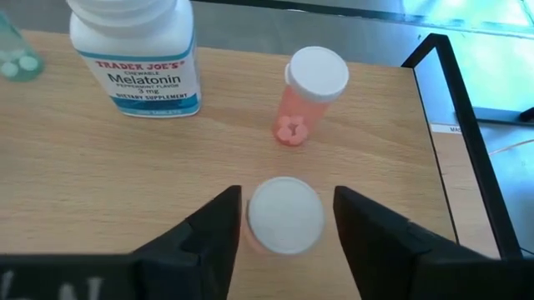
<question>Seen from the camera, which direction should I sweep my arm to get from the white bottle near (132, 34) over to the pink bottle near (315, 67): right or left?</question>
<answer>right</answer>
<question>Which direction, left or right from the camera's perspective, does the pink bottle near (315, 67) travel if someone pushes it directly away from the white bottle near (132, 34)?</question>
<answer>right</answer>
